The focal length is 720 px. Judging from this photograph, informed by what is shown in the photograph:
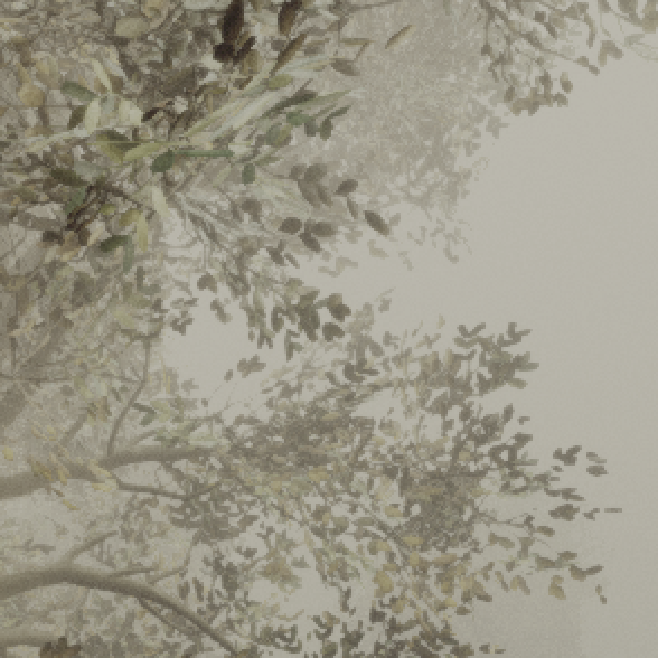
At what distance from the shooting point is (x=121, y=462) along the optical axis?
7.64m

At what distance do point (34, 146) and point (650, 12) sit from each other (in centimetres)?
423

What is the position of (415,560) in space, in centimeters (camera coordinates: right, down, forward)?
(75, 213, 644)

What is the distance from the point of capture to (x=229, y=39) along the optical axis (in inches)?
96.4

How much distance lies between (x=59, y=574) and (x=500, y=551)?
3401 centimetres

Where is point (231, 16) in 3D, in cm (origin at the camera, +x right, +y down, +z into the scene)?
(-33, -97, 239)

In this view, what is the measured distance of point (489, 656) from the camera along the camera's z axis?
30.3 meters

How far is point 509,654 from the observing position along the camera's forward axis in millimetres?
34607

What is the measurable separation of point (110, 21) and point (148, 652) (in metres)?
6.95

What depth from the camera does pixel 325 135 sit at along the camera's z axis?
9.65 feet

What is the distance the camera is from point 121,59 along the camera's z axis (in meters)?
3.35

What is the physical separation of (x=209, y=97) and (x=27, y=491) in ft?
18.4

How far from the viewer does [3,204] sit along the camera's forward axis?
15.7 feet

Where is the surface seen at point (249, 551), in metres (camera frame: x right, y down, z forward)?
(-0.98, 2.72, 8.33)

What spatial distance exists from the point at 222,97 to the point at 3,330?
5.38 meters
